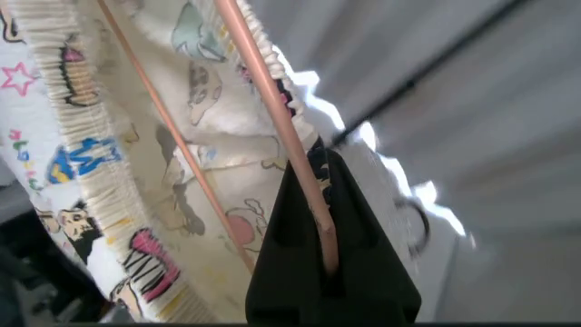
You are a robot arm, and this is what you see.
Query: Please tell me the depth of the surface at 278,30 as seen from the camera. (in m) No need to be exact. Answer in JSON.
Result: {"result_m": 1.25}
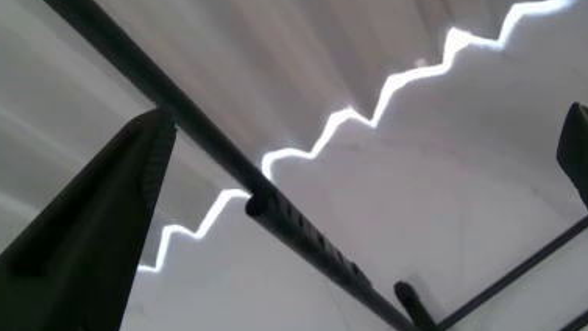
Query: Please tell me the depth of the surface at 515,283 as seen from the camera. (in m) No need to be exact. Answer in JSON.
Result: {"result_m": 1.00}
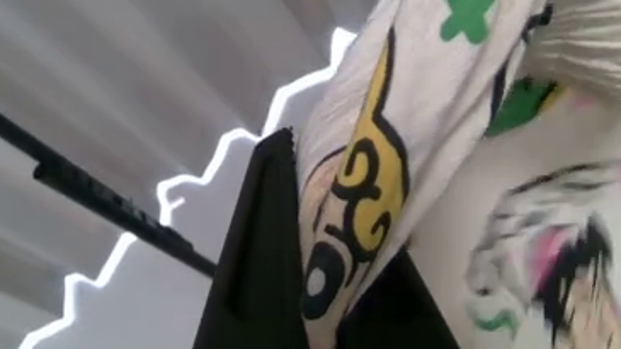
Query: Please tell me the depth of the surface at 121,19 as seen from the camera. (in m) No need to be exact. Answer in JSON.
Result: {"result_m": 1.03}
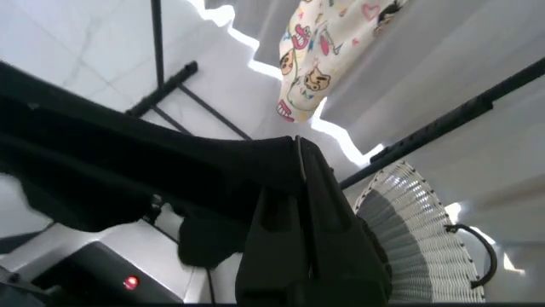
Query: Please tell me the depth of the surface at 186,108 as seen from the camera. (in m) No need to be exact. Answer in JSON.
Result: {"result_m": 1.07}
